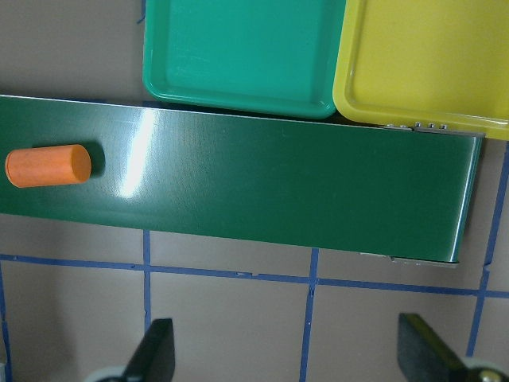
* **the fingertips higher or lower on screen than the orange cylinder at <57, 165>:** lower
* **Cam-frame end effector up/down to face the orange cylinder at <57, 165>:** up
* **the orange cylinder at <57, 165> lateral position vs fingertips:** 9 in to the left
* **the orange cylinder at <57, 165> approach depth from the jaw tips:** 11 in
